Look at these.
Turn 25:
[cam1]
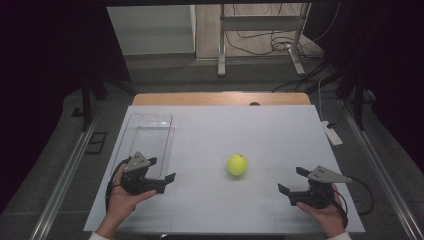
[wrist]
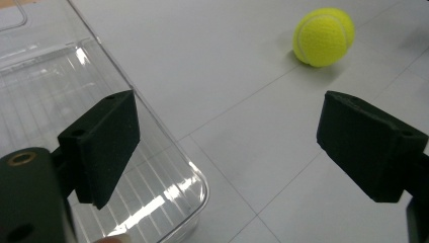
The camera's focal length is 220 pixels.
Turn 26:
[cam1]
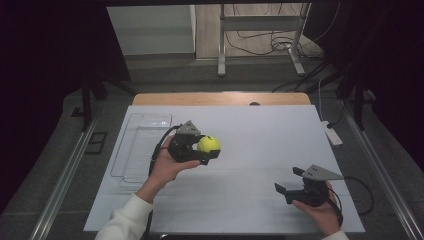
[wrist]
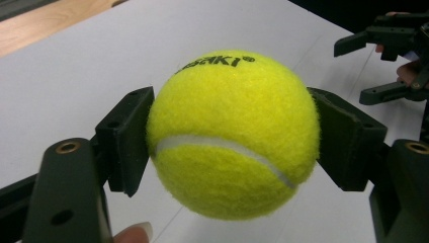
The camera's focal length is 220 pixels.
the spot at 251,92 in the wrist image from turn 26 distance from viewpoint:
7.3 cm
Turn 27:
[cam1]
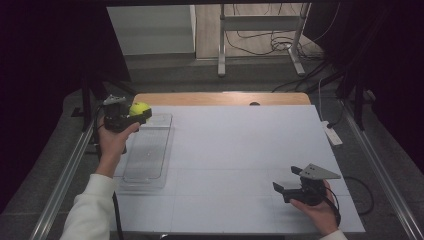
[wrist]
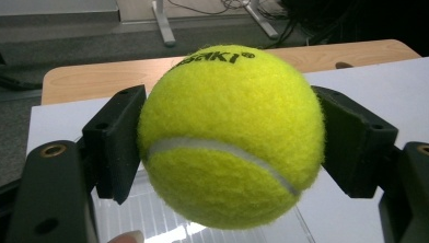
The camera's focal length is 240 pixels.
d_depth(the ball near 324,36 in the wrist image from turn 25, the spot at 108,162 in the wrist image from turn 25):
16.3 cm
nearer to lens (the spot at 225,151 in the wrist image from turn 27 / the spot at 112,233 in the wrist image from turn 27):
The spot at 225,151 in the wrist image from turn 27
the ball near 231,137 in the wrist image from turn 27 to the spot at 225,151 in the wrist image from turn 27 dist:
0.5 cm
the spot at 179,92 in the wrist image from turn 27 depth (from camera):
7.8 cm
